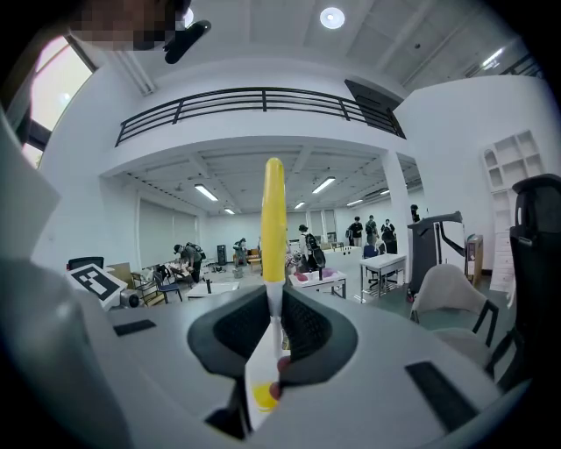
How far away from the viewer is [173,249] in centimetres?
383.0

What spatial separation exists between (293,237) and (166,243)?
15.260 ft

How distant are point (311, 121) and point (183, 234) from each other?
549.0 cm

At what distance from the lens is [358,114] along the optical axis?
2.01 metres

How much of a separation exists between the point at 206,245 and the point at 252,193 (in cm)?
303.1

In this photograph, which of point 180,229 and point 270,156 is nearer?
point 270,156

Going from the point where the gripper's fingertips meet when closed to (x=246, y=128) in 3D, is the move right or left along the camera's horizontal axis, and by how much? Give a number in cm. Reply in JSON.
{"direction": "left", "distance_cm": 42.0}

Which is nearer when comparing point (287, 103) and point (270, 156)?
point (287, 103)

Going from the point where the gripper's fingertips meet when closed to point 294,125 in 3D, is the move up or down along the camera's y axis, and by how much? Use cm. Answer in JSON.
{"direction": "up", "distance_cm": 137.6}

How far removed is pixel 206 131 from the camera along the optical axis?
141.5 centimetres

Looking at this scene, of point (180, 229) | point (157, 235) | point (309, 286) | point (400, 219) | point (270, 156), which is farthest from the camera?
point (180, 229)

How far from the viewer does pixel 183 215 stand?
4549mm

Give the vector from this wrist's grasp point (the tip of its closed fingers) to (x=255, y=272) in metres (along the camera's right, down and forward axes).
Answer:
(-0.931, 1.893, 4.821)

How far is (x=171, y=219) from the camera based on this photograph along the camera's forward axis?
150.06 inches

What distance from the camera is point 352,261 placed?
4.32 m

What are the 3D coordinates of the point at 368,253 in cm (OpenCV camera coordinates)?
(227.7, 78.3, 296.7)

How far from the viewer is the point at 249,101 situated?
1.71 m

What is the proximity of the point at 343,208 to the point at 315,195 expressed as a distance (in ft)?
5.38

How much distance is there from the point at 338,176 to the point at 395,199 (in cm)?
201.3

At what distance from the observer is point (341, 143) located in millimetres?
1724

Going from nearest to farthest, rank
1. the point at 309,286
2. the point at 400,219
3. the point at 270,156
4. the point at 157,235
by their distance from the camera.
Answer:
1. the point at 309,286
2. the point at 400,219
3. the point at 270,156
4. the point at 157,235

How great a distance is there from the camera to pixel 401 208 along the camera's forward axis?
1758 mm

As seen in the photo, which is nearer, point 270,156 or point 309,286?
point 309,286

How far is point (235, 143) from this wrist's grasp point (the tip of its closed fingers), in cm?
192.0

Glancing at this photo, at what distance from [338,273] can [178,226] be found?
525.8 centimetres

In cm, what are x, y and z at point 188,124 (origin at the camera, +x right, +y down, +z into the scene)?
(-129.1, -138.9, 138.2)

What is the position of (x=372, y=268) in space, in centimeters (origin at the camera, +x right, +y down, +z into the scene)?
(144.3, 72.4, 175.5)
